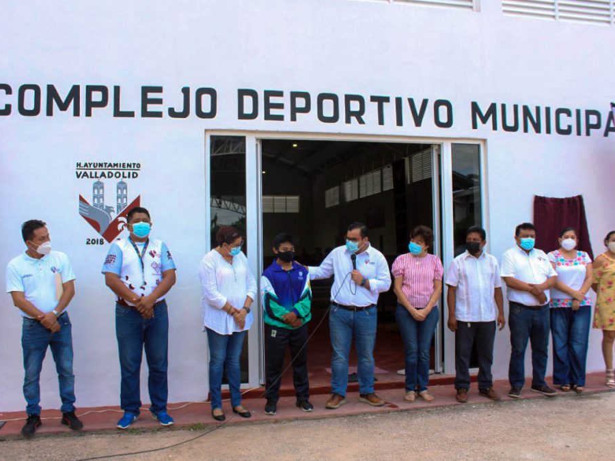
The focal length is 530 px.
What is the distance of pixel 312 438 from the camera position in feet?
14.4

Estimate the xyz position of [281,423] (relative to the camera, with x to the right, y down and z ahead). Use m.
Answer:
(-0.24, 1.74, 4.77)

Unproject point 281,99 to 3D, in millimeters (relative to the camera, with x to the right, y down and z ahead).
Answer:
(-279, -1395, 5639)

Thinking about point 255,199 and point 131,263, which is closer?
point 131,263

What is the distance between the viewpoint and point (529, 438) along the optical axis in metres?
4.33

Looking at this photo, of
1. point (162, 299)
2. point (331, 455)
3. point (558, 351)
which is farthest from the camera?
point (558, 351)

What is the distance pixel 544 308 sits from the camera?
545 centimetres

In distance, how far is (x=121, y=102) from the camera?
534 cm

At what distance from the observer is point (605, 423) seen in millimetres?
4675

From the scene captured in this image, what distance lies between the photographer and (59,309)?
457 centimetres

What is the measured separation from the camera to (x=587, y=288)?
5598 millimetres

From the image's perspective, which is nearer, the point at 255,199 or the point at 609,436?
the point at 609,436

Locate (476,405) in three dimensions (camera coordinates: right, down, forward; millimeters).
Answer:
(1664, 1720, 5202)

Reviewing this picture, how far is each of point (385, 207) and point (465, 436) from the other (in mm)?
9331

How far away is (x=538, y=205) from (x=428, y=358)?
232 cm

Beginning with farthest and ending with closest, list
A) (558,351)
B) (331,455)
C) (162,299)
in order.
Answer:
(558,351) → (162,299) → (331,455)

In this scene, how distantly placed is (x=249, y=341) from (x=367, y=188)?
934 cm

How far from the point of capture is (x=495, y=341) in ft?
19.8

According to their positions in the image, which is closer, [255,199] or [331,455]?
[331,455]

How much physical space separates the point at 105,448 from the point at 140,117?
309 centimetres

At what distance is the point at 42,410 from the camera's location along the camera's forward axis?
5102 millimetres

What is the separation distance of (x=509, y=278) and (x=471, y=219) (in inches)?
40.1

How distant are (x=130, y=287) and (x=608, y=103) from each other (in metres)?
5.94
